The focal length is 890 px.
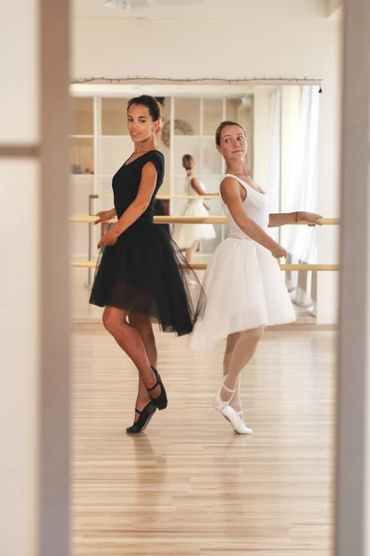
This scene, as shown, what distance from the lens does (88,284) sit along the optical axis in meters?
9.25

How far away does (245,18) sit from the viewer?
678 centimetres

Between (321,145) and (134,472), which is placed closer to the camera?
(134,472)

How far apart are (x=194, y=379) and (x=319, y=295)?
2.27 metres

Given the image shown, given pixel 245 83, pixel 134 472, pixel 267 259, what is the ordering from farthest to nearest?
1. pixel 245 83
2. pixel 267 259
3. pixel 134 472

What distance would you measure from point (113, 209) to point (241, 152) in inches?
27.2

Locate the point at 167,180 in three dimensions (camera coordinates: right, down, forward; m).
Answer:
(-0.22, -1.24, 11.27)

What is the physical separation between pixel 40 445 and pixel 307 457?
208 centimetres

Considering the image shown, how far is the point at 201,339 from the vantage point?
156 inches

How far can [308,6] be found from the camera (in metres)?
6.77

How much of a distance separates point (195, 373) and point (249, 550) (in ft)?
9.55

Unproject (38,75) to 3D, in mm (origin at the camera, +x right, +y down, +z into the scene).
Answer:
(-276, -380, 1665)

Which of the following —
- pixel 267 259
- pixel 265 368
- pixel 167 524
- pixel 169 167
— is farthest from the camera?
pixel 169 167

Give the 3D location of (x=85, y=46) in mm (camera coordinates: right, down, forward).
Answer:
(-773, -1795, 6891)

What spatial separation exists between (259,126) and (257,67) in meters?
2.84

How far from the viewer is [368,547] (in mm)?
1819

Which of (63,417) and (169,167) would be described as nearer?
(63,417)

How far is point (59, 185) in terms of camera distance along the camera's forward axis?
1.68 m

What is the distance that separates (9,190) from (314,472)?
2099mm

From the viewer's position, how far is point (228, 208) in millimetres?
3939

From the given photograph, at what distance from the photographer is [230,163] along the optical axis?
4.03m

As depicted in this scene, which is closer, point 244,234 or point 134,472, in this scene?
point 134,472

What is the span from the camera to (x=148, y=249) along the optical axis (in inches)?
151
